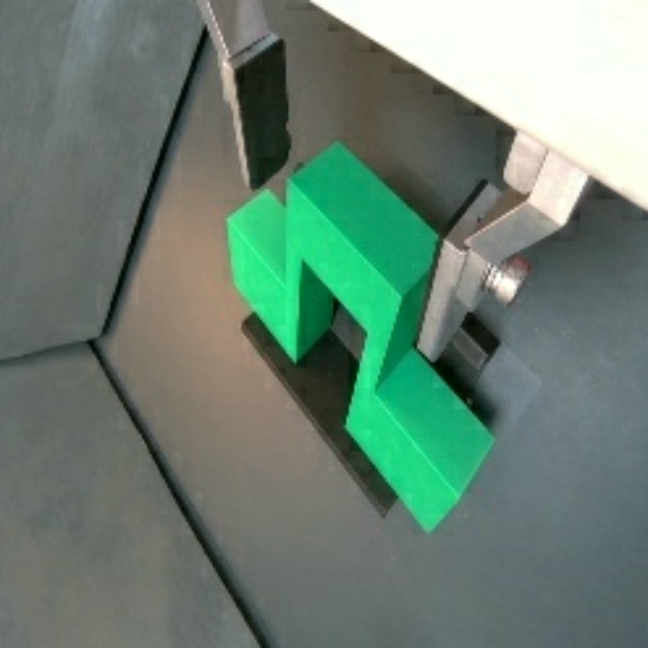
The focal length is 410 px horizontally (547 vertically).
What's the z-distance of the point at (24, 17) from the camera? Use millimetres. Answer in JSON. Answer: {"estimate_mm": 283}
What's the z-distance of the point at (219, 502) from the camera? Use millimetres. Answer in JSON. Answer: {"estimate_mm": 323}
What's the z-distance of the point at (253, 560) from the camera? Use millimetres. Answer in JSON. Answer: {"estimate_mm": 308}
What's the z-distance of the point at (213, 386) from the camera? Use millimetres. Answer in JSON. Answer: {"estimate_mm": 321}
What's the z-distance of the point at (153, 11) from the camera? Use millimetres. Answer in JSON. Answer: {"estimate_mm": 293}
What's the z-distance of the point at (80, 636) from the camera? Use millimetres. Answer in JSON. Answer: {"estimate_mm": 295}
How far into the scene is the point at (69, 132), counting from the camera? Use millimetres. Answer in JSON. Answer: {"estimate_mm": 314}
